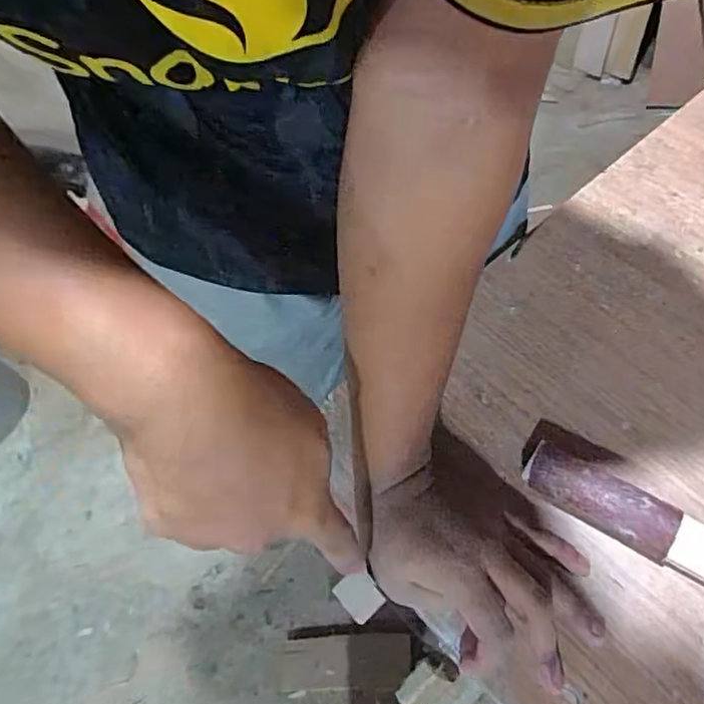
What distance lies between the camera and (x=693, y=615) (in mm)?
330

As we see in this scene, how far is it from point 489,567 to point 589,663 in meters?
0.086

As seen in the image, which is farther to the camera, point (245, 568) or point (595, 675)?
point (245, 568)

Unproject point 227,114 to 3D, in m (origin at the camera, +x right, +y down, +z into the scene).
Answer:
(-0.070, -0.140, 0.362)

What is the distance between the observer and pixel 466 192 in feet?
0.866

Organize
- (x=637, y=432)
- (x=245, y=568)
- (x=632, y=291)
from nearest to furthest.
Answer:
(x=637, y=432) → (x=632, y=291) → (x=245, y=568)

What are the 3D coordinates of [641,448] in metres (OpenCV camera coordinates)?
(0.208, 0.069, 0.388)

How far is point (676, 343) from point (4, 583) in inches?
53.11

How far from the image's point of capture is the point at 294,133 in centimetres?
36.3

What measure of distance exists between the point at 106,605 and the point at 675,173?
1209 mm

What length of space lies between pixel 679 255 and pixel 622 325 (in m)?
0.086

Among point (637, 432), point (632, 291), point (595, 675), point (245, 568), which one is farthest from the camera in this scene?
point (245, 568)

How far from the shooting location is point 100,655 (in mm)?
1142

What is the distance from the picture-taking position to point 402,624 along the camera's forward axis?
103.0cm

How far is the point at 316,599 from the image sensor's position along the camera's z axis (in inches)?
43.38

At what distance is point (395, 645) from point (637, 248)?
0.825 metres

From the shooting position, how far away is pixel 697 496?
0.364 m

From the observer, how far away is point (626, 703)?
1.028ft

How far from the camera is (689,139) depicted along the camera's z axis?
1.730 feet

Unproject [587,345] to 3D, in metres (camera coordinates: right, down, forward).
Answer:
(0.193, -0.005, 0.448)

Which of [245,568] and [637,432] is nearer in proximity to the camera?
[637,432]

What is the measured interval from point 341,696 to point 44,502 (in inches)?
29.52
